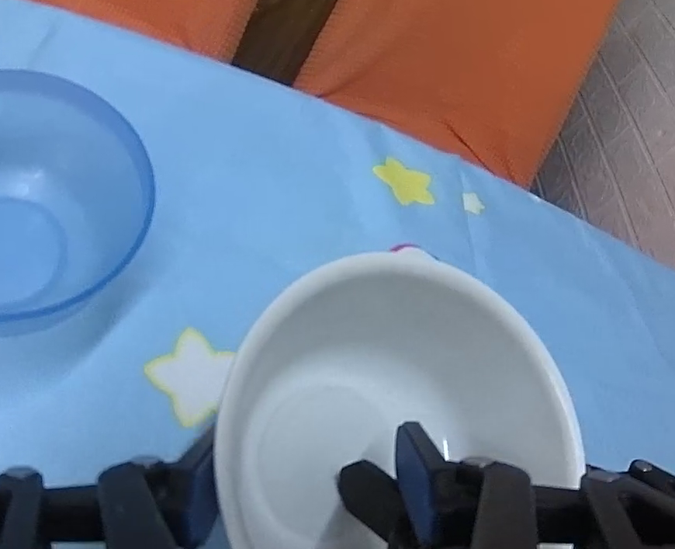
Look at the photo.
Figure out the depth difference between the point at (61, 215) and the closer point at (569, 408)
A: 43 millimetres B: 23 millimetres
A
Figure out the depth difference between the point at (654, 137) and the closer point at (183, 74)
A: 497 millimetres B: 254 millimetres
A
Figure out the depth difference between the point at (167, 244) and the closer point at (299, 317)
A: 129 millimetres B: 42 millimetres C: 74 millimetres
C
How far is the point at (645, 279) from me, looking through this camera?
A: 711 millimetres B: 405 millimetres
B
